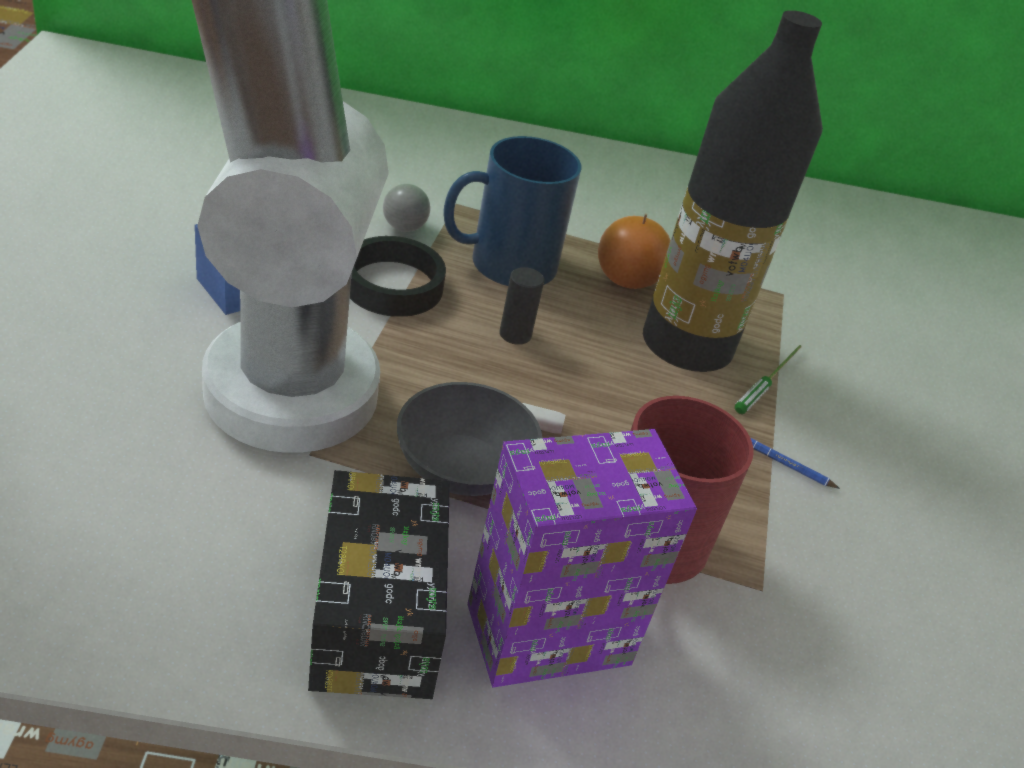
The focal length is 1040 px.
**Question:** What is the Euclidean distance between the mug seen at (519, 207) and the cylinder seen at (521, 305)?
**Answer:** ~3.9 inches.

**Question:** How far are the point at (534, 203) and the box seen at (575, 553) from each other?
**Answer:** ~17.0 inches.

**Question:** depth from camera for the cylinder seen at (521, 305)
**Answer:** ~35.5 inches.

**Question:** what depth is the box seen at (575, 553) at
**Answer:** ~23.2 inches.

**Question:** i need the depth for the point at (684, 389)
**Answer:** ~36.3 inches.

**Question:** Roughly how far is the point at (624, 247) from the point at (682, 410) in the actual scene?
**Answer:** ~10.9 inches.

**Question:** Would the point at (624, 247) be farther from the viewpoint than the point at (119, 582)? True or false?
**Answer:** True.

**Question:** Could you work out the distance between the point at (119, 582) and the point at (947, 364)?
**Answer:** ~30.6 inches.

